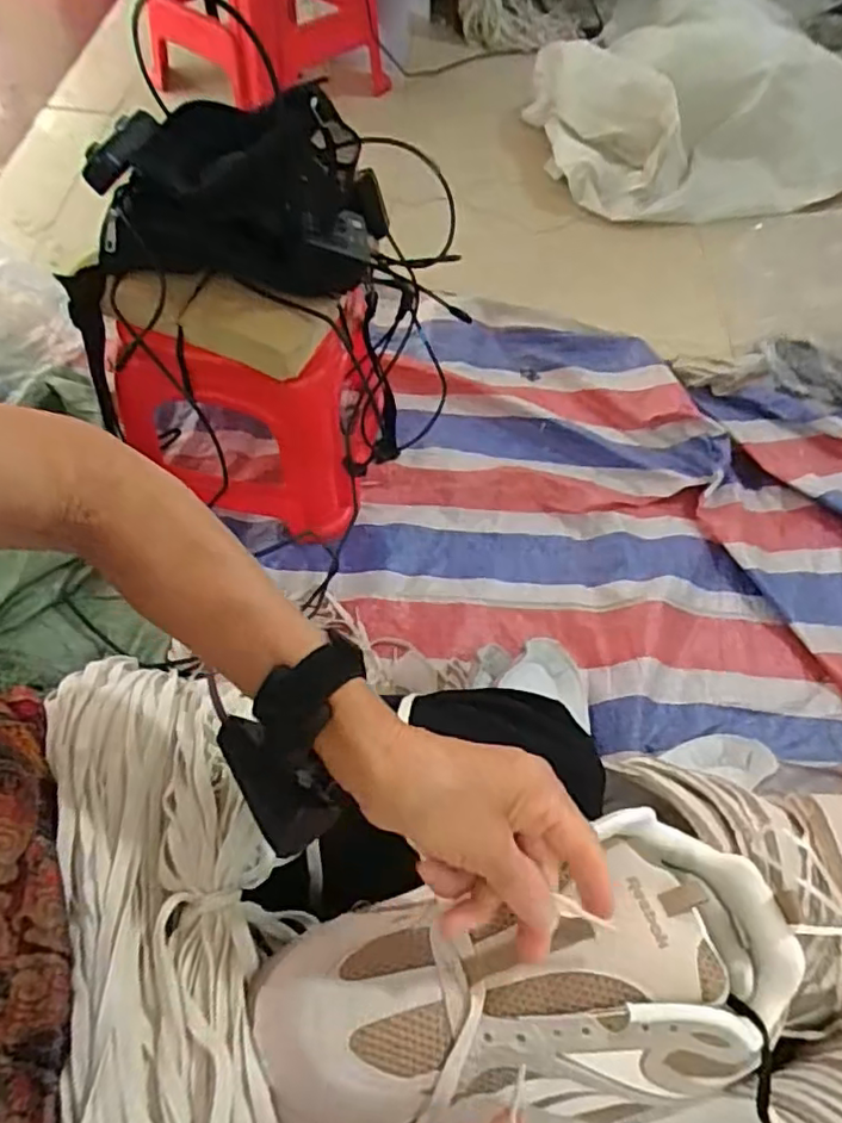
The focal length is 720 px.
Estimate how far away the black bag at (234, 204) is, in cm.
74.1
